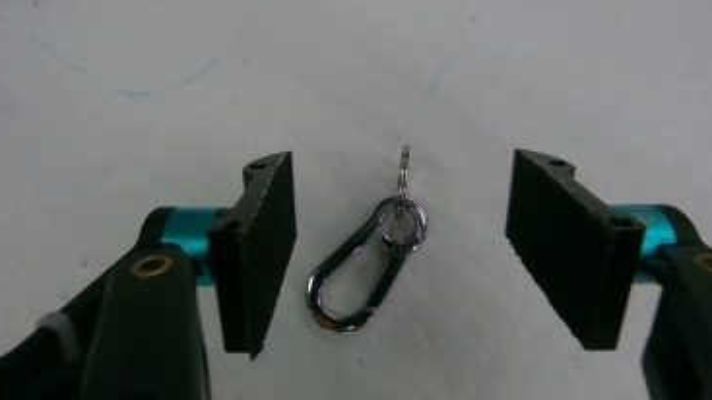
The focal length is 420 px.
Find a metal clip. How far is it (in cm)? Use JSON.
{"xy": [400, 245], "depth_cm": 13.9}
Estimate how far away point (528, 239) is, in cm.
9.6
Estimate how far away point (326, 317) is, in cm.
13.4
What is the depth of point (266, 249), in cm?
8.2
